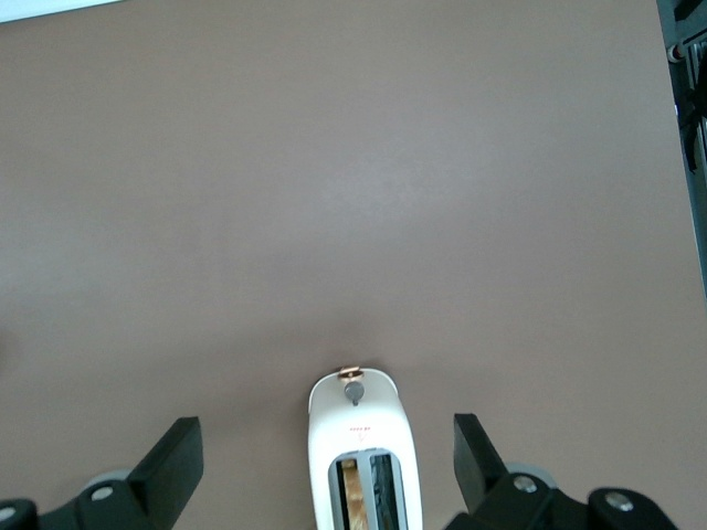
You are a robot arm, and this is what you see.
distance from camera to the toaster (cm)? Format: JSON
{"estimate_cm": 51.5}
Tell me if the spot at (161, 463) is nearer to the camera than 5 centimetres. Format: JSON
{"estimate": false}
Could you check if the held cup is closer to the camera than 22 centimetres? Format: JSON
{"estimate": null}
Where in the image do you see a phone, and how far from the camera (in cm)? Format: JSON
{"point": null, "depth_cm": null}
